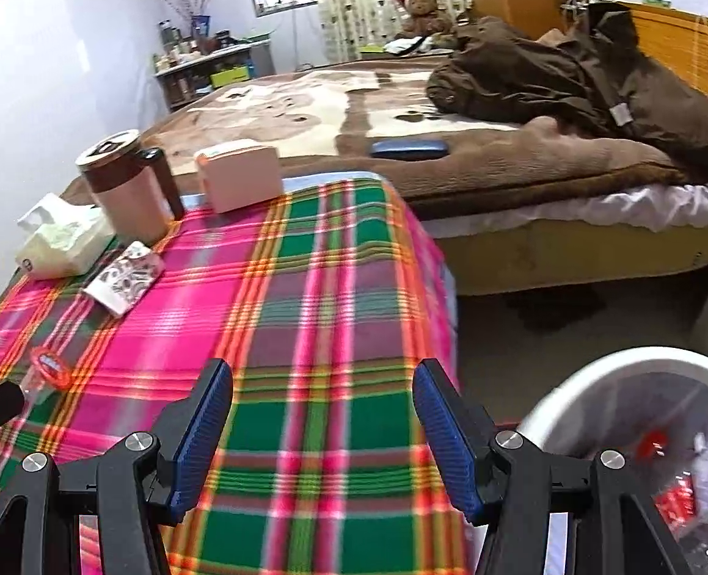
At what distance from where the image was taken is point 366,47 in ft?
6.87

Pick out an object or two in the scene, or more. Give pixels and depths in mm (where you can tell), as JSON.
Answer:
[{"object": "red ring", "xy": [49, 367]}, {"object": "bed", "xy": [449, 126], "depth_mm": 749}, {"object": "white trash bin", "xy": [651, 376]}]

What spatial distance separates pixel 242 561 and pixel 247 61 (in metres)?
2.45

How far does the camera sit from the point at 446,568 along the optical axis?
0.14m

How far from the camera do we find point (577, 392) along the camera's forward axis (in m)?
0.19

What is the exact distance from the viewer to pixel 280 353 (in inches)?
9.96

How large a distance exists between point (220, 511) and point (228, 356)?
0.12m

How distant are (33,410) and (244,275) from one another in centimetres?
23.6

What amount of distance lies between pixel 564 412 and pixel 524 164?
1.496 feet

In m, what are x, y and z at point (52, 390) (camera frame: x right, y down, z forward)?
(-0.249, 0.090, 0.232)

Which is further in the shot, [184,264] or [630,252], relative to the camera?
[630,252]

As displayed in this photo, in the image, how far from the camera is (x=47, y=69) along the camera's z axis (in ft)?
3.43

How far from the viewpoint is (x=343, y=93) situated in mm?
1106

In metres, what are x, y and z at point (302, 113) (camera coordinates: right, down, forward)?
(-0.136, -0.479, 0.956)

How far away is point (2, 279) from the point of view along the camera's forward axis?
95.1 cm

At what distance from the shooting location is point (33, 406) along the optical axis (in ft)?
0.74

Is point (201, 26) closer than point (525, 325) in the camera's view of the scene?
No

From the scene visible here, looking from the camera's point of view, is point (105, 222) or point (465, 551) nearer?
point (465, 551)
